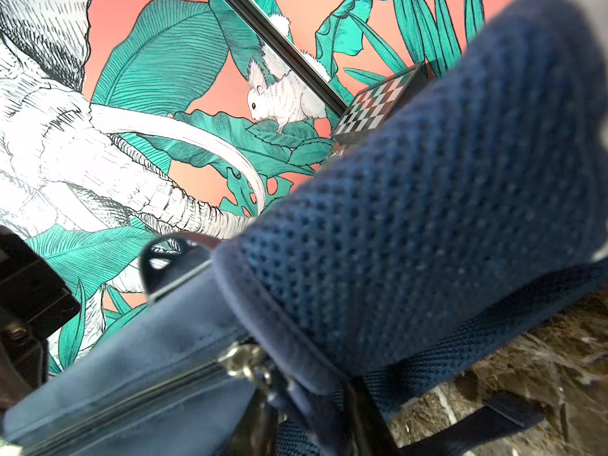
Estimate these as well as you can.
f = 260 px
Distance from point <212, 345> to point <47, 38>?
a) 135.7 centimeters
b) 78.2 centimeters
Answer: b) 78.2 centimeters
Tell me the distance from the viewpoint to point <543, 352>.
a) 14.9 centimeters
b) 7.9 centimeters
c) 4.2 centimeters
Answer: a) 14.9 centimeters
From the camera, how far is point <15, 18>?
a) 112.4 centimeters
b) 51.8 centimeters
Answer: b) 51.8 centimeters
Determine the distance from point <65, 340> to point <15, 18>.
a) 139.5 centimeters
b) 65.8 centimeters
Answer: b) 65.8 centimeters
I want to know how far point <78, 237> is from the camera.
a) 61.4 centimeters
b) 283.0 centimeters
c) 102.2 centimeters
d) 170.1 centimeters
Answer: a) 61.4 centimeters
i need the depth for point <65, 340>
a) 18.1 centimeters
b) 64.1 centimeters
c) 34.1 centimeters
Answer: b) 64.1 centimeters
Point <47, 38> is it farther from camera than point <212, 345>?
a) No
b) Yes
Answer: b) Yes
What distance is point <8, 415> from the camera at?
a) 17.6 centimeters
b) 8.8 centimeters
Answer: b) 8.8 centimeters
